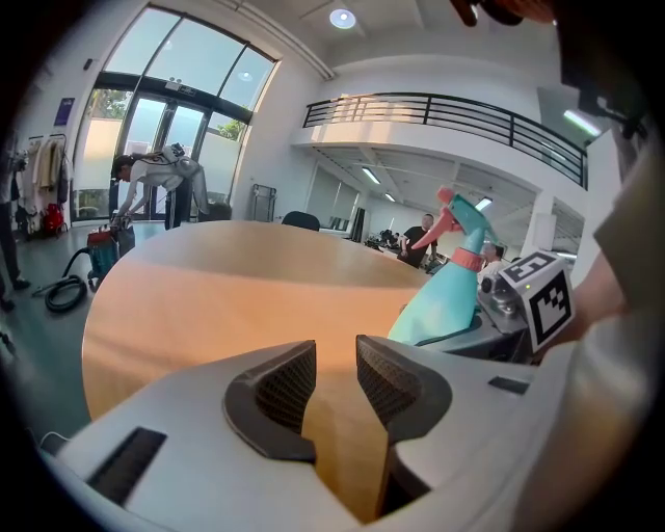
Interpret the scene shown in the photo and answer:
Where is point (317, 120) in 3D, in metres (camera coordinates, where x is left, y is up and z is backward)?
(0.404, 3.557, -3.061)

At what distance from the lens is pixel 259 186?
3.262 metres

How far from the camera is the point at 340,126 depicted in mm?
2584

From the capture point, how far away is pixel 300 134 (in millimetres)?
3136

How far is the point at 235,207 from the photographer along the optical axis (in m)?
3.127

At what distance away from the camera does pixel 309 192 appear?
455.3 centimetres

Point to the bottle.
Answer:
(446, 302)

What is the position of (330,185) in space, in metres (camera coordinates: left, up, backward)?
(0.105, 2.834, -5.302)

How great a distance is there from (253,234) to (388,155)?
12.436ft

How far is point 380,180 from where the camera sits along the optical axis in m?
4.773

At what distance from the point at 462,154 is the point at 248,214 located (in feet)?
14.250

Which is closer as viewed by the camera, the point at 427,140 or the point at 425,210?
the point at 427,140

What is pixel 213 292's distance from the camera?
0.185 metres

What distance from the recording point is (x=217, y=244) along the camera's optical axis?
325 mm

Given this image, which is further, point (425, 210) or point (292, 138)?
point (425, 210)

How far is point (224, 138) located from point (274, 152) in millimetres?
1184

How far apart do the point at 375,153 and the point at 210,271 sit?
159.91 inches

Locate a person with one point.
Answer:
[156,183]

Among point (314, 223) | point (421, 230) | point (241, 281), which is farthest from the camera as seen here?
point (421, 230)
